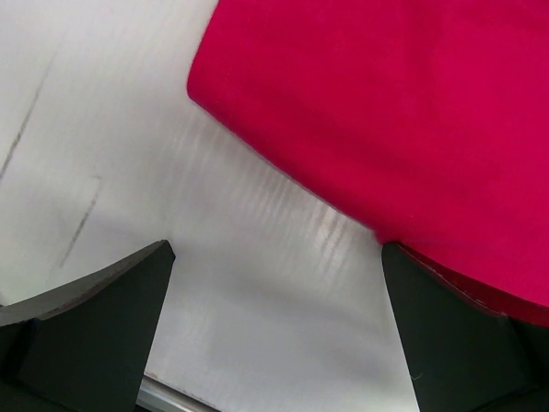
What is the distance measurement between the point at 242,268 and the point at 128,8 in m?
0.118

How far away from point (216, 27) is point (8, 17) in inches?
3.49

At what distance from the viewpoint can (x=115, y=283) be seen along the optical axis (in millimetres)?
102

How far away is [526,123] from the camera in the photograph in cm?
14.1

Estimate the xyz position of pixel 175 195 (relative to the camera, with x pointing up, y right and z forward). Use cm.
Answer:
(0.4, -4.1, 15.0)

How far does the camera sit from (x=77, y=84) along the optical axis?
5.94 inches

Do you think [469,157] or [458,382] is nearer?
[458,382]

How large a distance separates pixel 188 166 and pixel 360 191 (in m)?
0.071

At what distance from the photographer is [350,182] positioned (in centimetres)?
14.5

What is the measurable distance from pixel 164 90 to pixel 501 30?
0.138 m

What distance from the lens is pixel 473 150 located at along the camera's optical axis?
142mm

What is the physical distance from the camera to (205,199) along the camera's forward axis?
149 mm

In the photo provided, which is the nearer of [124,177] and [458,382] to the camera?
[458,382]

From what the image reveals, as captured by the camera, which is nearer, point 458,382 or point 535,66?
point 458,382

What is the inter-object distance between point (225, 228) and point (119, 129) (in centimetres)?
6.0

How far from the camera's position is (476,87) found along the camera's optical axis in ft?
0.466

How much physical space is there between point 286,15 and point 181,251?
105mm

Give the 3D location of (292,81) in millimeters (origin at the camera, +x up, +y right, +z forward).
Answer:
(50, 7, 146)

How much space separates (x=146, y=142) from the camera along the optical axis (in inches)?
5.90

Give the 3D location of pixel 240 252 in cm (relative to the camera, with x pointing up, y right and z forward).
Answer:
(-1.9, -1.4, 14.9)

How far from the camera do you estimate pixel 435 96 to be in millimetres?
143
